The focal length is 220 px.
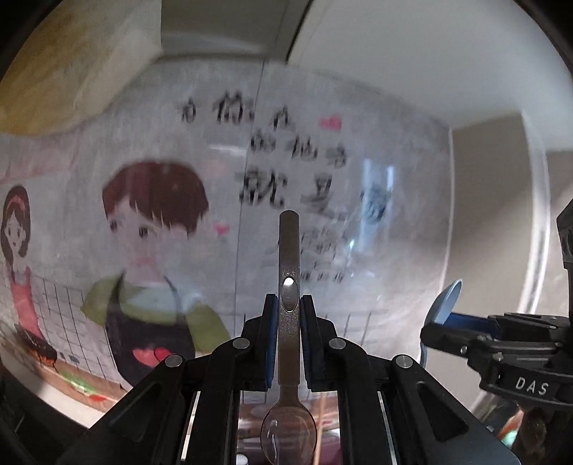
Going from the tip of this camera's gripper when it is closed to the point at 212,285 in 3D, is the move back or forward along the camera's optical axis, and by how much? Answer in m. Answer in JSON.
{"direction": "forward", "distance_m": 0.149}

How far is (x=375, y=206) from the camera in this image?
31.6 cm

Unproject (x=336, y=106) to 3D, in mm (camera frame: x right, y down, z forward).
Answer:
(74, -205, 284)

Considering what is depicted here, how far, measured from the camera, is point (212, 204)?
0.27m

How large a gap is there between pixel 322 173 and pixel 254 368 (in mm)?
269

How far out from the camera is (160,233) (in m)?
0.26

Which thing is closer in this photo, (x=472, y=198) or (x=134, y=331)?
(x=134, y=331)

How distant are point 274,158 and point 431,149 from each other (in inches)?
12.13

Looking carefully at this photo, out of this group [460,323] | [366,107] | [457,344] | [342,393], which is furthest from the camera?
[366,107]

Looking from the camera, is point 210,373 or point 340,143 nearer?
point 210,373

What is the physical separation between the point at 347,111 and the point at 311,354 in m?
0.33

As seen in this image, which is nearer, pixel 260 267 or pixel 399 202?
pixel 260 267

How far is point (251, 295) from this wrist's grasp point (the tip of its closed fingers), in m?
0.17

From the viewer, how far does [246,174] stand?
0.27m

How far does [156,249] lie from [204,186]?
0.11 metres

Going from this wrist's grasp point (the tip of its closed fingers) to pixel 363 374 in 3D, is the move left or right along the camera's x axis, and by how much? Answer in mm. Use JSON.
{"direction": "right", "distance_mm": 26}

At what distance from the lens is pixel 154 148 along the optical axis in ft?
0.78

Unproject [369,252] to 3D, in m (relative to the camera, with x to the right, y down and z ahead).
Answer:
(0.126, 0.016, 0.323)

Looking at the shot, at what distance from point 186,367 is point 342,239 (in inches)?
10.84

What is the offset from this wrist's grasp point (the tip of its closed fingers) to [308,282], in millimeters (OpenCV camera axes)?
(30, 22, 177)

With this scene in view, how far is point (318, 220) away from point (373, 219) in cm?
9.2

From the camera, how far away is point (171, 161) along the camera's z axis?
247 mm

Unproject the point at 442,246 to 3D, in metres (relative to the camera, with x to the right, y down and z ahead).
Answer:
(0.311, 0.011, 0.363)

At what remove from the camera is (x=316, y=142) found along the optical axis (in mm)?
285

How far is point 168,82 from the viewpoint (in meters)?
0.23

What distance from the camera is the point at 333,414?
0.35 meters

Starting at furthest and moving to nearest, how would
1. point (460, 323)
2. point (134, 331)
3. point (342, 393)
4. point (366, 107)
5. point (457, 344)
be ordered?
point (366, 107), point (134, 331), point (460, 323), point (457, 344), point (342, 393)
